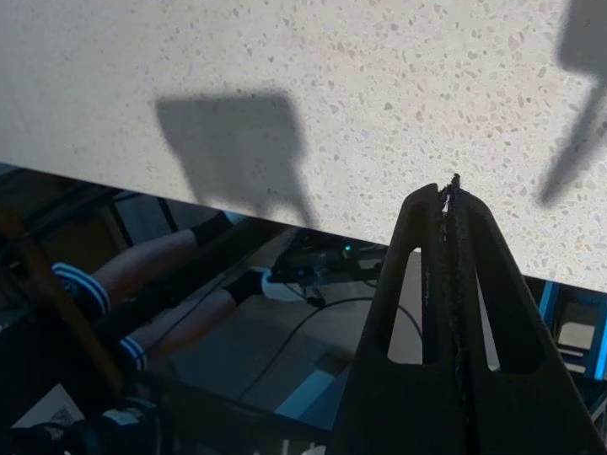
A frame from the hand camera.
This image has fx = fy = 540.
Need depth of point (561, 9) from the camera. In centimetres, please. 18.8cm, roughly.
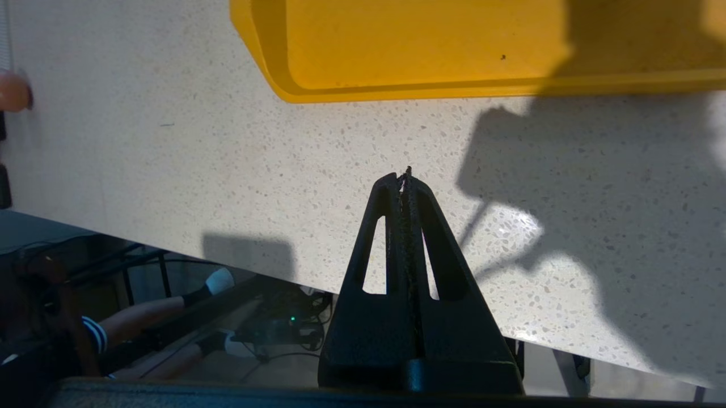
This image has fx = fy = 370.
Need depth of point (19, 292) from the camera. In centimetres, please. 71.3cm, roughly.
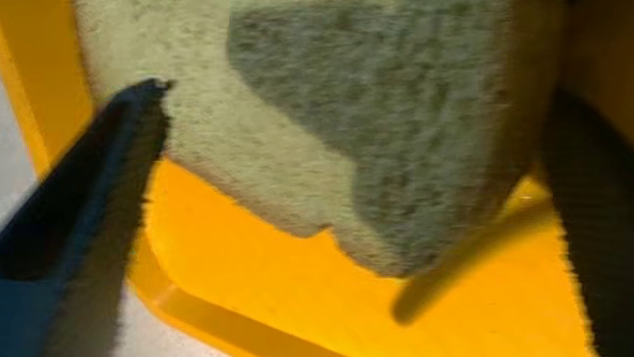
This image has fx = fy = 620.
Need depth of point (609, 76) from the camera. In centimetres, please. 12.1cm, roughly.
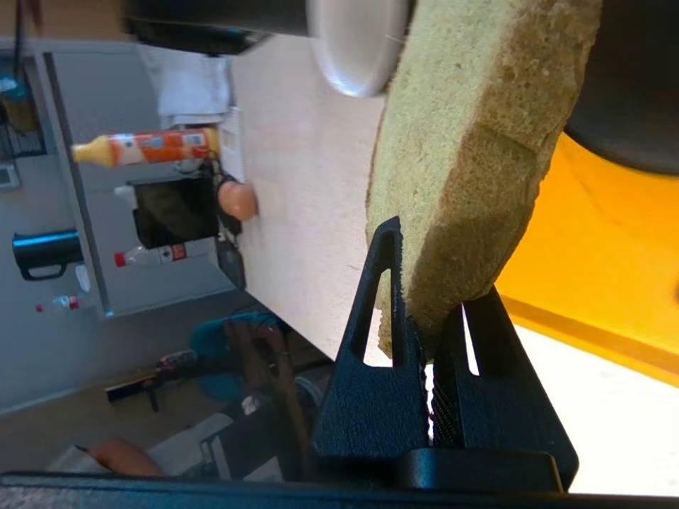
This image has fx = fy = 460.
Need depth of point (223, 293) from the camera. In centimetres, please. 196.2cm, roughly.
